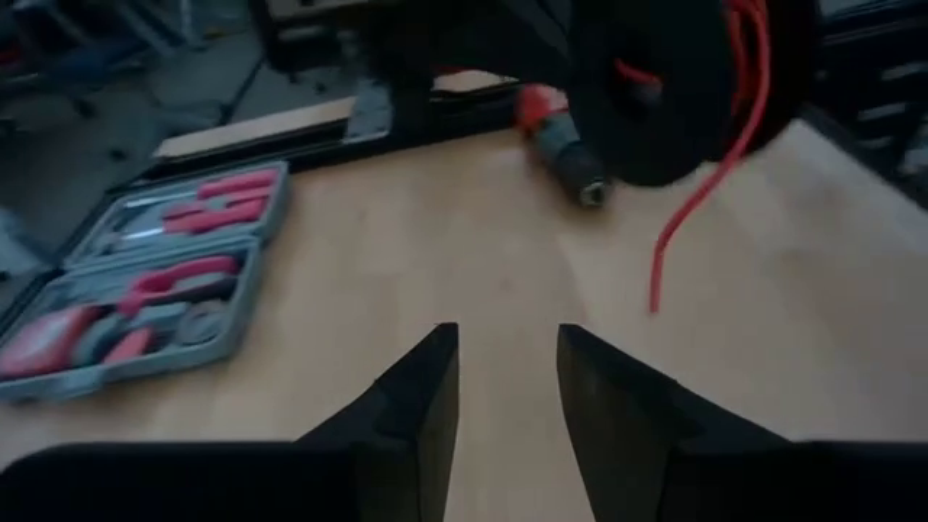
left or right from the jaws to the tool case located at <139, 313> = left
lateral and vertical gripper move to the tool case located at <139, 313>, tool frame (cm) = left: 27.4; down: 10.9
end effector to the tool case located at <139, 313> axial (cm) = 24.1
